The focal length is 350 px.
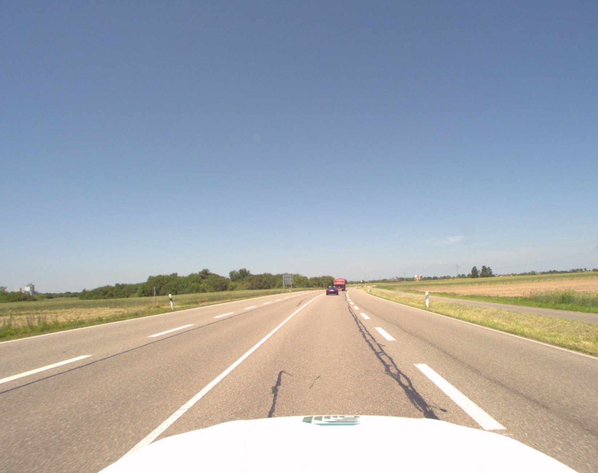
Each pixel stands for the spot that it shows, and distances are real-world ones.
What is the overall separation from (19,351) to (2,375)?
302 cm

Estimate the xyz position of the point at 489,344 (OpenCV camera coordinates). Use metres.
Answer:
(4.74, 2.63, 8.17)

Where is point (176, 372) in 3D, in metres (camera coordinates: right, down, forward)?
(-2.16, 2.39, 6.20)

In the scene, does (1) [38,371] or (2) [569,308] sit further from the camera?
(2) [569,308]

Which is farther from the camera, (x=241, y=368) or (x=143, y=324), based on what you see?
(x=143, y=324)

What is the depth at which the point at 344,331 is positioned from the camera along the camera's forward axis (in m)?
11.3

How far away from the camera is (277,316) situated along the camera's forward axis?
17.3 metres

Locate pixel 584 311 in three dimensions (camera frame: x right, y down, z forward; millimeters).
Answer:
(13560, 3436, 15387)

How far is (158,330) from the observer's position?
1249cm

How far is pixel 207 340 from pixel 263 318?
20.4 ft

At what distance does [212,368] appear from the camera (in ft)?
21.0

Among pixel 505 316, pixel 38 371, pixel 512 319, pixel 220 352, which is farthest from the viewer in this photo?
pixel 505 316

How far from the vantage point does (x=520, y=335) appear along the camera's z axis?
9527mm

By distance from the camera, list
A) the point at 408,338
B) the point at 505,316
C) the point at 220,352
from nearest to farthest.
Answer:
the point at 220,352
the point at 408,338
the point at 505,316

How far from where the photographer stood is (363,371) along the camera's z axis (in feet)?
19.3

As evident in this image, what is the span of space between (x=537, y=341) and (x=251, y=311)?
609 inches

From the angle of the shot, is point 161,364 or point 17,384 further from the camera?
point 161,364

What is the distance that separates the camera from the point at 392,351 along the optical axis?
24.6 ft

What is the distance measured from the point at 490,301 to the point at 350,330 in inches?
730

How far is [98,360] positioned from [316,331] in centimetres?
615

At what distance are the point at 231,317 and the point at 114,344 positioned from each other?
307 inches

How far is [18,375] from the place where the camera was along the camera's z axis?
6337mm

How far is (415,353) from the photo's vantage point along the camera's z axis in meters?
7.28
